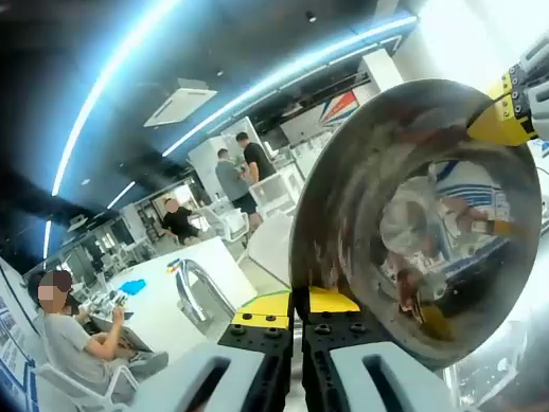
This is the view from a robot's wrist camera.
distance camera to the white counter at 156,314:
117 cm
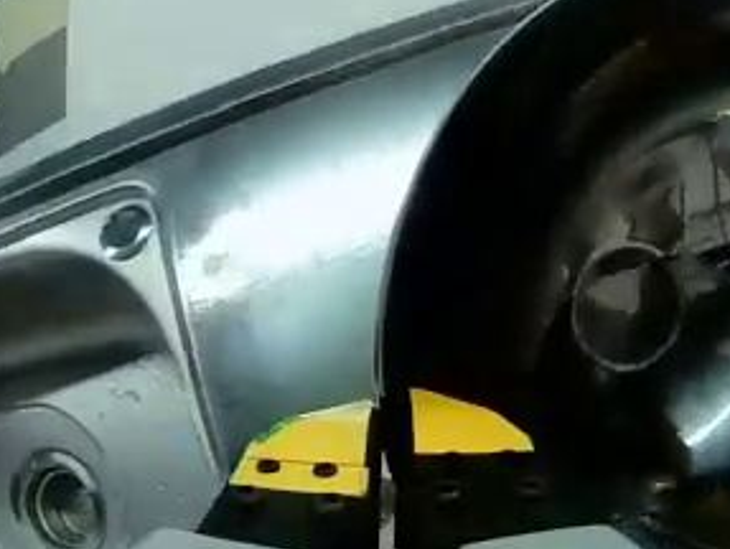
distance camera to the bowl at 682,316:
15 cm
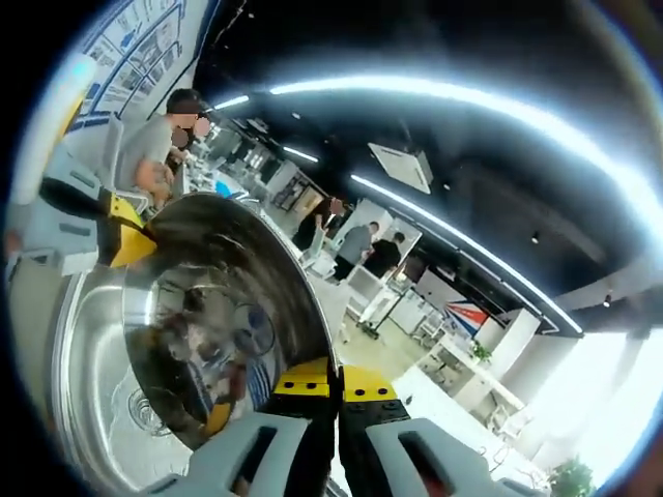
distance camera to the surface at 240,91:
382 cm
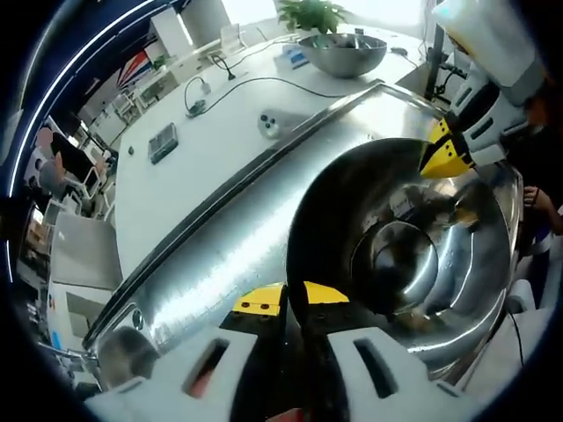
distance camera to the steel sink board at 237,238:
23 cm
